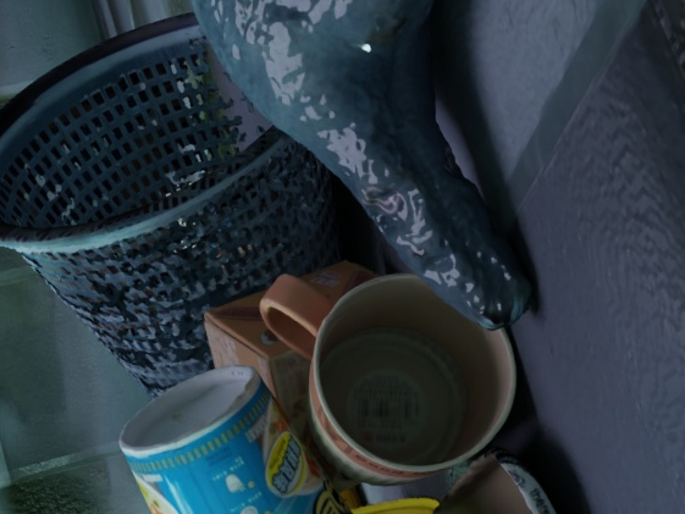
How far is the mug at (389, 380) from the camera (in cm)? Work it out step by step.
Edge pixels: (271, 333), (506, 333)
Actual size ≈ 10.6 cm
Apparent size = 506 - 271 = 235 px
Focal length ≈ 1120 px
Depth = focal length × actual size / apparent size = 1120 × 10.6 / 235 = 50.5 cm
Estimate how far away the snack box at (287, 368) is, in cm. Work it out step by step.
Edge pixels: (369, 270), (303, 440)
Actual size ≈ 9.9 cm
Apparent size = √((369 - 303)² + (440 - 270)²) = 182 px
Depth = focal length × actual size / apparent size = 1120 × 9.9 / 182 = 60.9 cm
